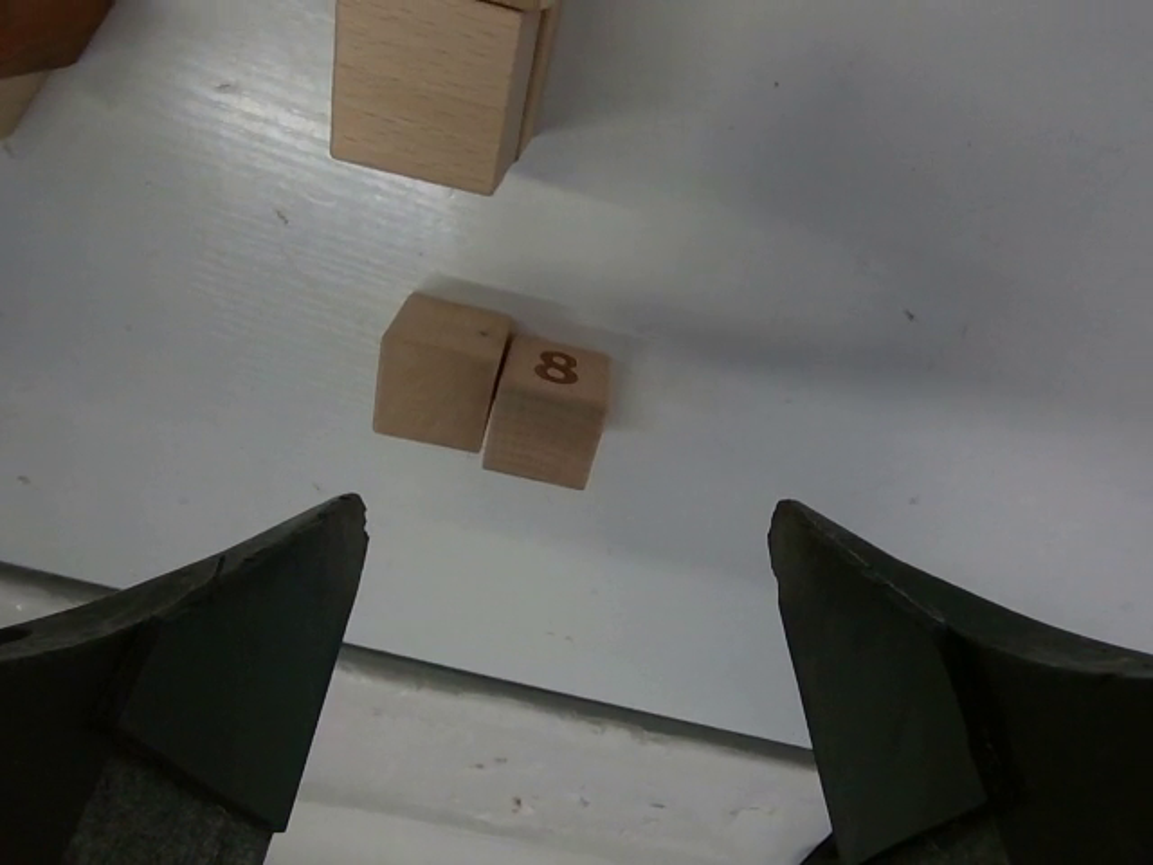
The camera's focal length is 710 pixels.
Question: Width across the plain tan cube at (442, 350), please.
Answer: 30 mm

Question: The block at (553, 388) — how wide is it in reality?
Options: 43 mm | 29 mm
Answer: 29 mm

Question: Compute the norm of the vector from the plain tan cube at (442, 350) to the block at (553, 388).
Options: 30 mm | 136 mm | 64 mm
Answer: 30 mm

